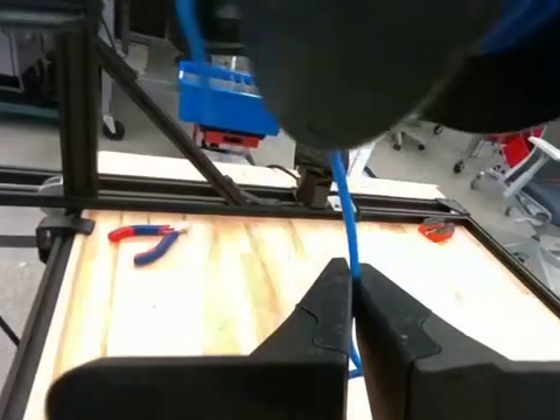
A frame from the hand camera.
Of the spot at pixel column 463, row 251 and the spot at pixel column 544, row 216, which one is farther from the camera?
The more distant is the spot at pixel column 544, row 216.
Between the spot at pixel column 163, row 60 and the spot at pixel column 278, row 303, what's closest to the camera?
The spot at pixel column 278, row 303 is in front.
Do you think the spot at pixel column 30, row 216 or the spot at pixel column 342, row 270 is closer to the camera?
Should be the spot at pixel column 342, row 270.
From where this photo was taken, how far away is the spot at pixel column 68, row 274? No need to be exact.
Its depth is about 45 centimetres.
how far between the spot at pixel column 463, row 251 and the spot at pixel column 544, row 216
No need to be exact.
I get 152 centimetres.
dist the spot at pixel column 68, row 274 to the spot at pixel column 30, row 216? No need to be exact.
Looks like 139 centimetres.
